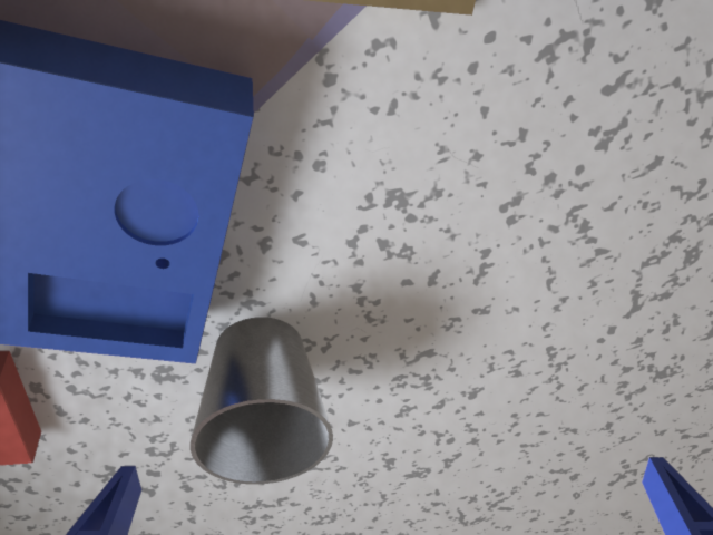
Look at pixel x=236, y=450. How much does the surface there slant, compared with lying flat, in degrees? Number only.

80

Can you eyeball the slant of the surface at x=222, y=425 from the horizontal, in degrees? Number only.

80

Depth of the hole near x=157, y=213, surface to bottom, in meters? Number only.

0.004

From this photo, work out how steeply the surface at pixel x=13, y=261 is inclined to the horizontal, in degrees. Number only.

0

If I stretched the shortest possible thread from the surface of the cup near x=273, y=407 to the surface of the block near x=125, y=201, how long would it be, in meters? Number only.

0.014

